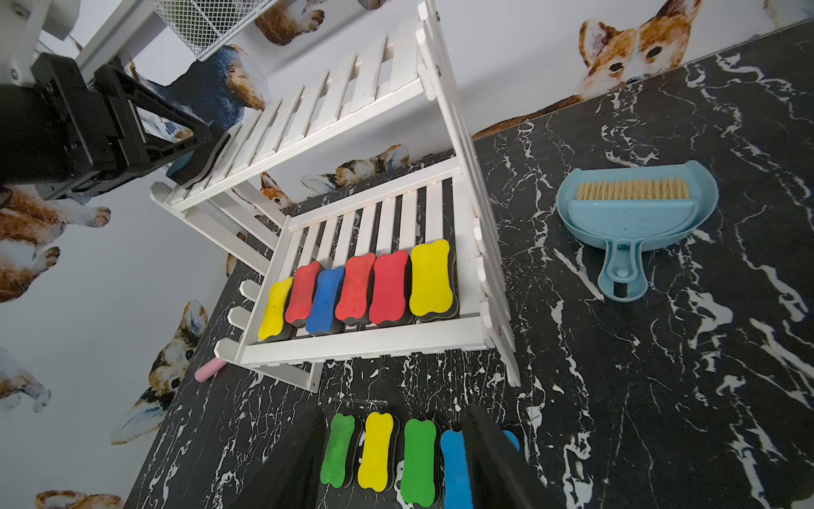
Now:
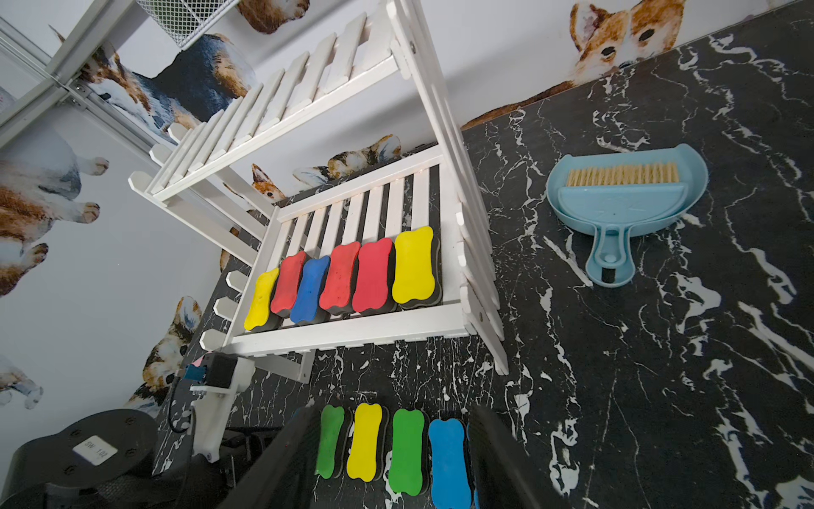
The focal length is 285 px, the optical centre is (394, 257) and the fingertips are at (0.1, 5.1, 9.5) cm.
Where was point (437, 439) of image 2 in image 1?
[449, 449]
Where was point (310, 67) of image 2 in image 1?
[332, 84]
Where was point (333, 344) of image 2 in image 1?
[348, 355]
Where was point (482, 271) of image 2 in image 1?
[496, 283]
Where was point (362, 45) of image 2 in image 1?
[384, 64]
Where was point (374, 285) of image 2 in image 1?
[391, 297]
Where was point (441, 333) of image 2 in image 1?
[459, 346]
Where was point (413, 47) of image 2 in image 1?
[439, 70]
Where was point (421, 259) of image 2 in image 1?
[438, 272]
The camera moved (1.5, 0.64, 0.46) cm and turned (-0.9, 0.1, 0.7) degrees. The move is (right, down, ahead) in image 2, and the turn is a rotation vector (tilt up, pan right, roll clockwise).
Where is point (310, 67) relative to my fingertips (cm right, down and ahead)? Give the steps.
Match in image 1: (332, 84)
Lens distortion: small
With the camera's turn undone = (332, 84) rotated by (0.9, -0.1, -0.7) degrees = (329, 79)
Parallax in x = 329 - 310 = 19 px
Pixels from centre = 329 - 394 = -65 px
Depth = (focal length * move right - pixels from centre * move ahead) / parallax = (285 * 1.5 - (-65) * 0.46) / 19 = (427.5 - (-29.9)) / 19 = 457.4 / 19 = 24.1 cm
Right of the camera: about -7.1 cm
Down from the camera: about -15.0 cm
From the fingertips = (right, down, depth) - fingertips = (-7.1, -15.0, 24.1) - (0.1, 5.1, 9.5) = (-7.2, -20.1, 14.6) cm
Would the fingertips close on that exact spot? no
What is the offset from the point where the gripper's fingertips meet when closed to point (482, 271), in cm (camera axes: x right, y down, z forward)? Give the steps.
Match in image 1: (496, 283)
Lens distortion: small
With the camera's turn undone = (496, 283) rotated by (0.9, -0.1, -0.7) degrees = (496, 277)
Parallax in x = 496 - 482 = 14 px
Pixels from centre = 496 - 394 = 102 px
Depth = (focal length * move right - pixels from centre * move ahead) / parallax = (285 * 1.5 - 102 * 0.46) / 14 = (427.5 - 46.92) / 14 = 380.58 / 14 = 27.2 cm
Right of the camera = (x - centre x) * depth / focal length = (482 - 394) * 27.2 / 285 = 8.4 cm
Down from the camera = (y - centre y) * depth / focal length = (271 - 257) * 27.2 / 285 = 1.3 cm
From the fingertips = (right, down, depth) - fingertips = (8.4, 1.3, 27.2) - (0.1, 5.1, 9.5) = (8.3, -3.8, 17.7) cm
Would the fingertips close on that exact spot? no
